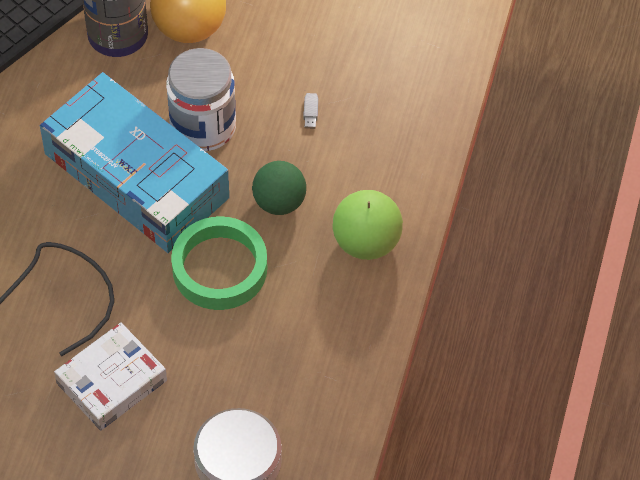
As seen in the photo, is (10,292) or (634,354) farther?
(634,354)

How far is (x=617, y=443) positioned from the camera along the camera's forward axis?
2790 millimetres

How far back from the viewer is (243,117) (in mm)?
2283

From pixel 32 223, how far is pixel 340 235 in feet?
1.072

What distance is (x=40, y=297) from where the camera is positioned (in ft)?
7.100

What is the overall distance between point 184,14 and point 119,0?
0.076 meters

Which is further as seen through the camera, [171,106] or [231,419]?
[171,106]

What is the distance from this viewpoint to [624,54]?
3.122 metres

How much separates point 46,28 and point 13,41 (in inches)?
1.57

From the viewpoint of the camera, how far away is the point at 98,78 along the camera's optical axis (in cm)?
223.9

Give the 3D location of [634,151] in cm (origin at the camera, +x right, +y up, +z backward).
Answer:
(29.8, 8.4, -200.4)

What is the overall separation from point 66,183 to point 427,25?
0.442 m

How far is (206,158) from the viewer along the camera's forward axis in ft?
7.178

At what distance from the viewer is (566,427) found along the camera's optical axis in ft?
6.074

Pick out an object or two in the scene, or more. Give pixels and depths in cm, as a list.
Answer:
- box (110, 376): 208.7 cm

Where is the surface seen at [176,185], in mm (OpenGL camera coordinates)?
(-147, 56, -2170)

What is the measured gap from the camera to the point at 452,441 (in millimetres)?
2789

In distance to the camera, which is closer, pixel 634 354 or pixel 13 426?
pixel 13 426
